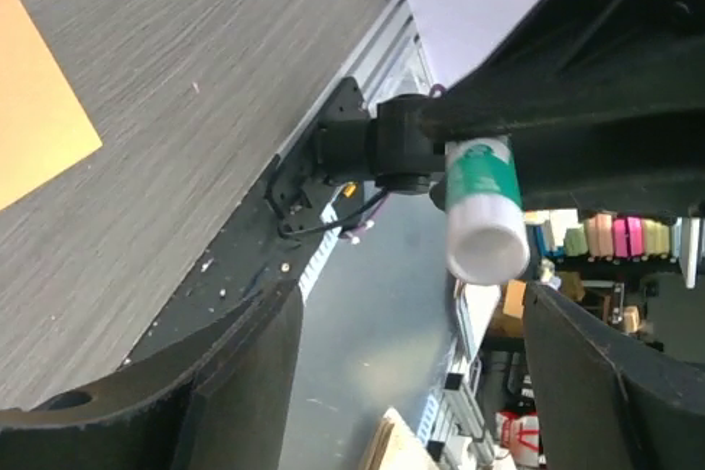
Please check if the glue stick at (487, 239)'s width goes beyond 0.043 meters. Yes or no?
no
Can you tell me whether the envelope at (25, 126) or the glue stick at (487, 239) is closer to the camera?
glue stick
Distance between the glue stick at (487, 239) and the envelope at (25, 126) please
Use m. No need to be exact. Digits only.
0.31
